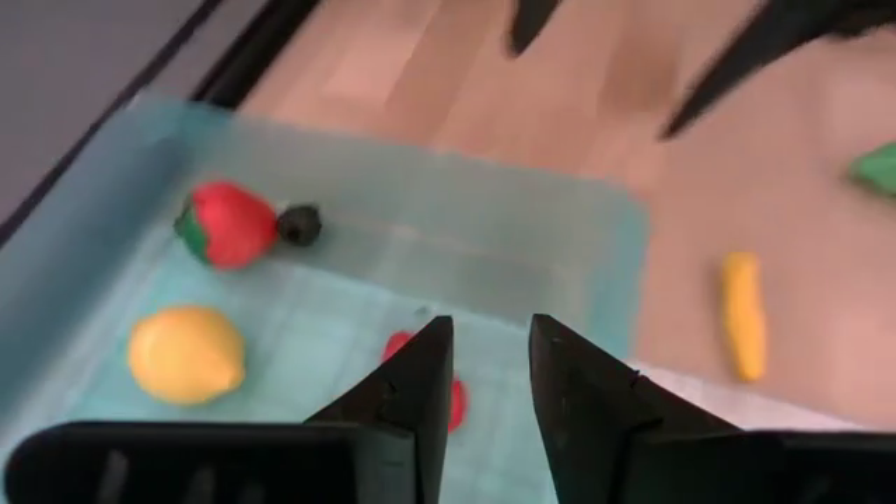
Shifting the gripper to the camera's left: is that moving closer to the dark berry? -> yes
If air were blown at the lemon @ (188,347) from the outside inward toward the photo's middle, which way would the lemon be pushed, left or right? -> right
